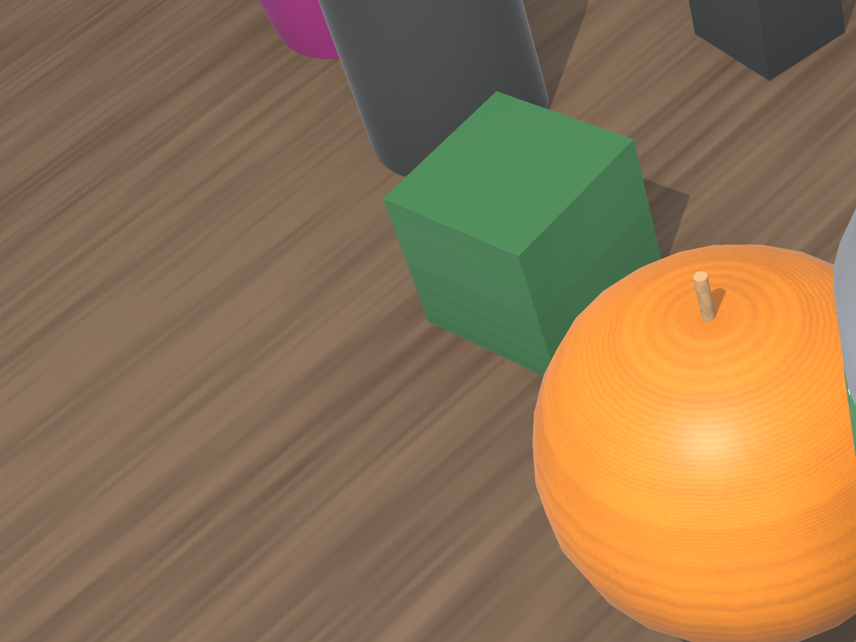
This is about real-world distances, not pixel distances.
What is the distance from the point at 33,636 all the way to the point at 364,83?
0.537 ft

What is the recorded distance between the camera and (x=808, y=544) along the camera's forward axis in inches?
11.86

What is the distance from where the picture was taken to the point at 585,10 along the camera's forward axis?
50.7 cm

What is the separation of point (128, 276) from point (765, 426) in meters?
0.228

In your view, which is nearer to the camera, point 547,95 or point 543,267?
point 543,267

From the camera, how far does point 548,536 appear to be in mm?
378

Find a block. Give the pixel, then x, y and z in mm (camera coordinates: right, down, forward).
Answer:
(521, 226), at (21, -21, 386)

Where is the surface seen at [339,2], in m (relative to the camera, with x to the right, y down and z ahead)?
(-0.022, -0.080, 0.436)

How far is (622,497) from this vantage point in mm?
308

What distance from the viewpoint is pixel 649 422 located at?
305mm

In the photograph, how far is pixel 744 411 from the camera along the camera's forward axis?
0.300 m

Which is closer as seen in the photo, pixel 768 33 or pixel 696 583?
pixel 696 583

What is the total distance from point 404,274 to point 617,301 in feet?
0.425

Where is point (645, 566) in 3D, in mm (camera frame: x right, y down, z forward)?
(39, 44, 310)

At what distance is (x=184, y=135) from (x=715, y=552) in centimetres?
26.4

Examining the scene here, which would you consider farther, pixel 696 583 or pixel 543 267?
pixel 543 267

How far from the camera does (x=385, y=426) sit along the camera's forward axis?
41.4 centimetres

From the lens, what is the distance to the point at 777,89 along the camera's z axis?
46.1 centimetres
